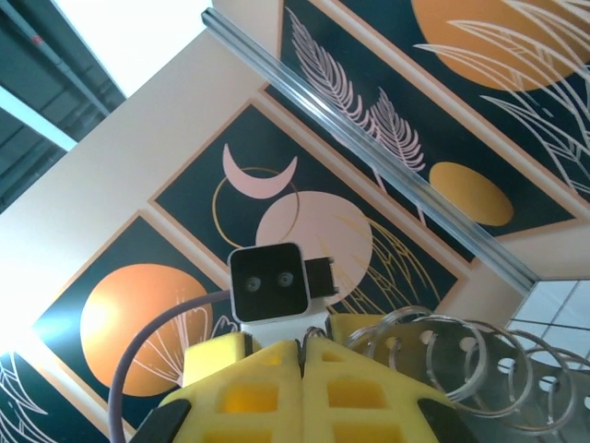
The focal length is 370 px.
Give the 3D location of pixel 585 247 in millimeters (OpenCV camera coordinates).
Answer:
(484, 37, 599)

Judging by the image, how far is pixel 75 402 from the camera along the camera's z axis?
698 mm

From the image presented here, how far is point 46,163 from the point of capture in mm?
2492

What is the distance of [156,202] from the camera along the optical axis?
77.2 centimetres

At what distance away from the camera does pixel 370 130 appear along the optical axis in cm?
78.6

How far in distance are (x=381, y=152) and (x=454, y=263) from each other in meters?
0.293

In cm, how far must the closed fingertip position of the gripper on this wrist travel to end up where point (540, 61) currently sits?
48.2

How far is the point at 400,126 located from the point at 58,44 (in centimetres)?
257.0

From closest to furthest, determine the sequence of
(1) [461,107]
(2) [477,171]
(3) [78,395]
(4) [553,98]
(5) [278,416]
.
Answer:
1. (5) [278,416]
2. (4) [553,98]
3. (1) [461,107]
4. (2) [477,171]
5. (3) [78,395]

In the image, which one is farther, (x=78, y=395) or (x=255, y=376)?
(x=78, y=395)

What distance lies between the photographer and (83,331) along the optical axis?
71.9 cm

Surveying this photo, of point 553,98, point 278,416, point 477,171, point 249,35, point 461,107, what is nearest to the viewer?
point 278,416

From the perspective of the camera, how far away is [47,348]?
0.708 meters

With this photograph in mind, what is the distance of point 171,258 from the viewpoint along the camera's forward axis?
0.758 metres

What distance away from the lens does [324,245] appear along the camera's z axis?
78.8 cm

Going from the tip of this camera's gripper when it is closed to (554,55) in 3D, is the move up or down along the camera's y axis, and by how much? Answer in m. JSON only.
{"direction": "up", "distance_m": 0.222}

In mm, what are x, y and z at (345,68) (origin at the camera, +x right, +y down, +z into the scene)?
(94, -291, 675)

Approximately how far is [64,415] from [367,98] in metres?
0.844

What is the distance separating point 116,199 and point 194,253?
0.658 ft

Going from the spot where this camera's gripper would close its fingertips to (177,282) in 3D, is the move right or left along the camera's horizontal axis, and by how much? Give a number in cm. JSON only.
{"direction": "left", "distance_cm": 24.4}

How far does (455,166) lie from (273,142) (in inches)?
15.10

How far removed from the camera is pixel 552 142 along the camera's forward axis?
489 mm

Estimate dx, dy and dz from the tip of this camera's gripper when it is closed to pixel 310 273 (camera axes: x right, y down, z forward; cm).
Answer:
(0.7, -0.7, 11.5)

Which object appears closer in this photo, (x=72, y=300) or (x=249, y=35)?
(x=72, y=300)

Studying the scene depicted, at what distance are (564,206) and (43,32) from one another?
2803 mm

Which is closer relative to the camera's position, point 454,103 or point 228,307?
point 454,103

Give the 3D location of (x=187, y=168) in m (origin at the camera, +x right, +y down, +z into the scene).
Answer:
(-0.233, -0.123, 0.790)
